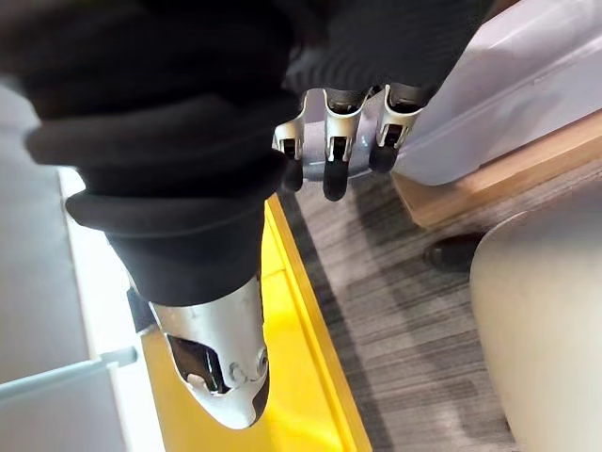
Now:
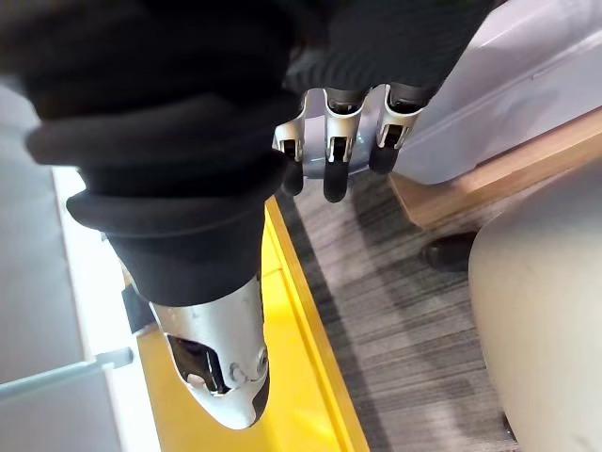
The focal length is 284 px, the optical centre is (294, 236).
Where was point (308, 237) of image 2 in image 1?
[311, 238]
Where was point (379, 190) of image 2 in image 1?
[382, 191]
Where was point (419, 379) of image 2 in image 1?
[422, 379]
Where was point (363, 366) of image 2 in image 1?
[366, 367]
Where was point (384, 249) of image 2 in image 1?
[387, 249]
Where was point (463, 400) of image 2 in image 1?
[466, 401]
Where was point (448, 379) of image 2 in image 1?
[451, 379]
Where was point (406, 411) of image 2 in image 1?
[410, 412]
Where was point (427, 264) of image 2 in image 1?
[431, 264]
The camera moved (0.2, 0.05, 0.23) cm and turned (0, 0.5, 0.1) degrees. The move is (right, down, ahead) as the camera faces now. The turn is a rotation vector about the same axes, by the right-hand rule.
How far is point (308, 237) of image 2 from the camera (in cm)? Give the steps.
In image 1: (311, 238)
Lens distortion: small
Without the rotation = (311, 238) rotated by (0, -0.5, -0.1) degrees = (309, 238)
Shift in x = 309 − 308 = 1 px, too small to triangulate
Depth by eye ≈ 68.9 cm
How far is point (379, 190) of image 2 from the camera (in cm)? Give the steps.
In image 1: (382, 191)
Lens distortion: small
Without the rotation = (382, 191) rotated by (0, -0.5, -0.1) degrees = (379, 191)
Shift in y = 191 − 190 = 1 px, too small to triangulate
Depth by eye ≈ 61.2 cm
